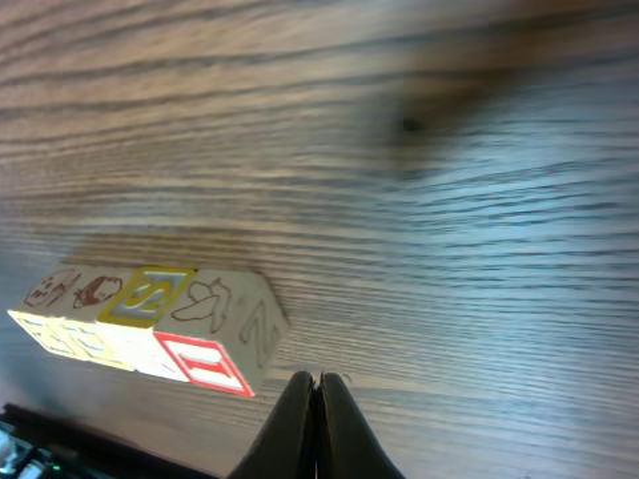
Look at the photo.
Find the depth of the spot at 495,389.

14.2 cm

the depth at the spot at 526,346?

12.4 cm

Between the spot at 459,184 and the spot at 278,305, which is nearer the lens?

the spot at 459,184

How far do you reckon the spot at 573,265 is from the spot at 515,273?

1.3 cm

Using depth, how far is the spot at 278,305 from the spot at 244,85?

8.2 cm

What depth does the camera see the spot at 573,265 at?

10.1 cm

